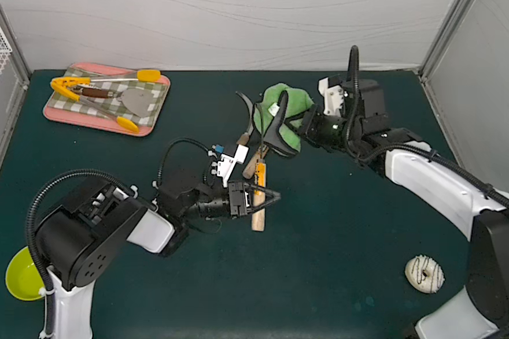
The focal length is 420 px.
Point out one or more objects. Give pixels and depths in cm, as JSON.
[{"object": "green checkered cloth", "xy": [109, 96], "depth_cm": 115.0}, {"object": "wooden-handled steel spatula", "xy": [135, 101], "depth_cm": 115.0}, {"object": "pink plastic tray", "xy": [113, 122], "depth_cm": 110.7}, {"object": "yellow-tipped steel tongs", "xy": [65, 85], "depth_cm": 116.2}, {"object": "white frosted donut", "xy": [422, 272], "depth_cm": 84.6}]
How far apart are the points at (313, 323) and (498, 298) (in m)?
0.420
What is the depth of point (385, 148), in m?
0.628
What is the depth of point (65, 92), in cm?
114.8
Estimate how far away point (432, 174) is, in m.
0.572
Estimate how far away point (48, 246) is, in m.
0.509
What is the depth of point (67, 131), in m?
1.107
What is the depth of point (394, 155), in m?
0.628
